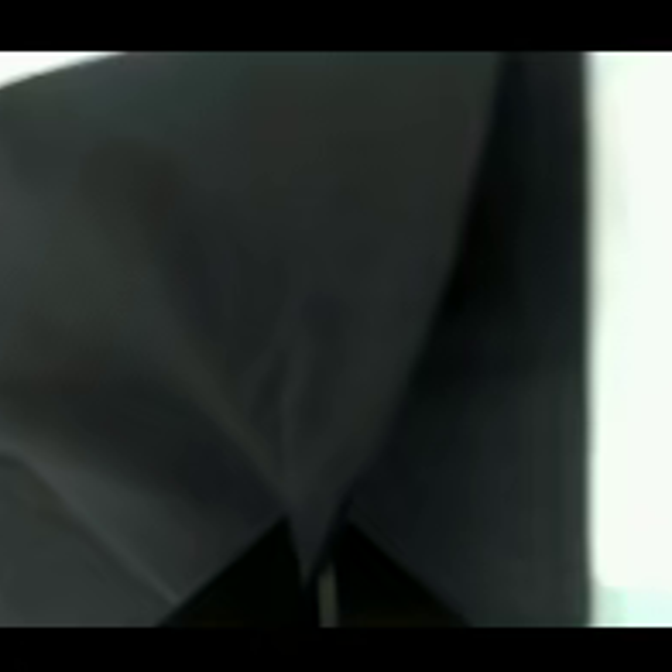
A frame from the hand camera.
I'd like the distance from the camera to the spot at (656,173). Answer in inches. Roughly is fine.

7 in.

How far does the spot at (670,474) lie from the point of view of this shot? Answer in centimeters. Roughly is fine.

18 cm.

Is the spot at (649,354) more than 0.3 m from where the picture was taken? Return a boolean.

False

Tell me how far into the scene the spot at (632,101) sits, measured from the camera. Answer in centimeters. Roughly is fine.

16 cm.

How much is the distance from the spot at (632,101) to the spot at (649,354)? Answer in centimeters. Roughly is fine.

5 cm.

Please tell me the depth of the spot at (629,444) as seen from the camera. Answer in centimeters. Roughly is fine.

19 cm.

